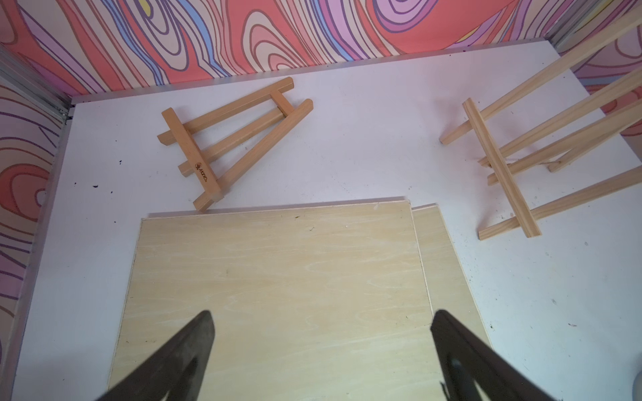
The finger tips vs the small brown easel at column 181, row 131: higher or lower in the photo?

The finger tips are lower in the photo.

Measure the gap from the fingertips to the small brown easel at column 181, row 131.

About 410 millimeters.

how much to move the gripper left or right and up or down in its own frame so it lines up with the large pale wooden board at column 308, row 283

Go 20 millimeters to the left and 183 millimeters down.

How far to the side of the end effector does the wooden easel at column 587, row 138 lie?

That's 327 millimeters to the right.

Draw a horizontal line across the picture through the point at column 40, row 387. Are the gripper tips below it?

No.

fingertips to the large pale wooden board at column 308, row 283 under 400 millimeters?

Yes

